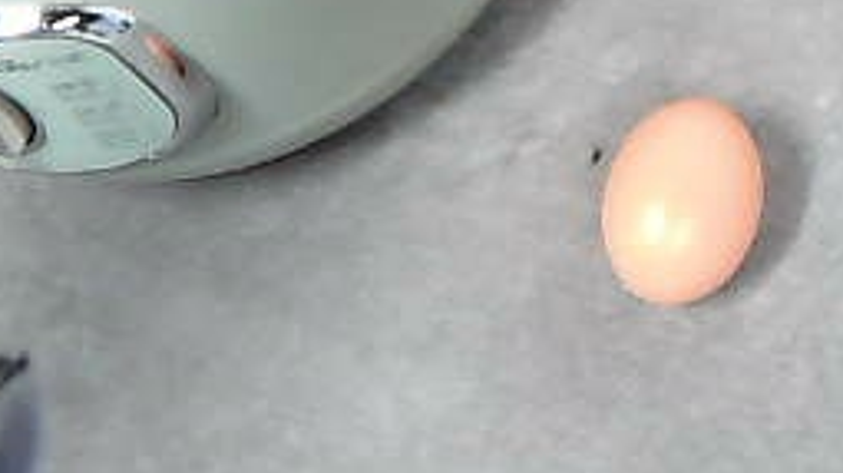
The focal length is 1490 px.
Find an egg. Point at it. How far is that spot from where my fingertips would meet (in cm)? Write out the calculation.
Where the fingertips would meet: pixel (597, 465), depth: about 12.3 cm
Egg: pixel (685, 176), depth: about 39.3 cm
Forward = object depth - fingertip depth = 39.3 - 12.3 = 27.0 cm
Right of the fingertips: about 2.6 cm
Down from the fingertips: about -1.1 cm
Straight-line distance = sqrt(forward^2 + right^2 + down^2) = sqrt(27.0^2 + 2.6^2 + (-1.1)^2) = 27.1 cm
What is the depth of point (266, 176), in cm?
46.8
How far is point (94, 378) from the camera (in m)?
0.45
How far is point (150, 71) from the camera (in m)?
0.39
